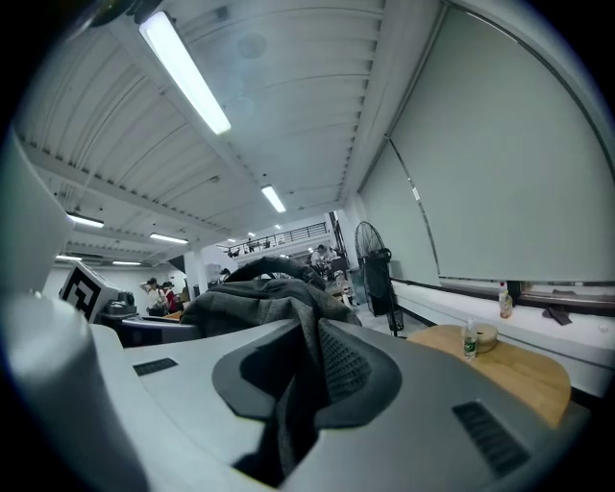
The point at (215, 228) is how far from the camera? [cm] Round it. Write numbers in words.
Four hundred forty-four centimetres.
Distance of the point at (340, 258) relative to the point at (223, 168)? [cm] Round it. Write numbers in words.
Four hundred forty-three centimetres.
The point at (288, 130) is how far from the camera? [cm] Round it. Write numbers in words.
One hundred ninety centimetres.
I'm wondering how far the point at (404, 272) is from the point at (288, 130). [cm] Round it. Write numbers in words.
Three hundred twenty centimetres.
Let me know the depth of the point at (404, 272). [cm] Round it. Write numbers in words.
Two hundred forty-nine centimetres.
